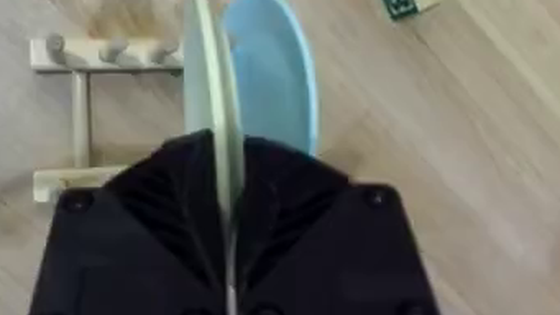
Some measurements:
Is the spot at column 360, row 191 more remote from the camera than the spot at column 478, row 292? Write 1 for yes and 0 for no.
0
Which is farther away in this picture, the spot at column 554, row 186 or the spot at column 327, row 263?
the spot at column 554, row 186
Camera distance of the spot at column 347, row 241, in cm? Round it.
13 cm
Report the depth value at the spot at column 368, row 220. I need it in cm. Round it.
14 cm
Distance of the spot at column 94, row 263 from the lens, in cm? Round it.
13 cm
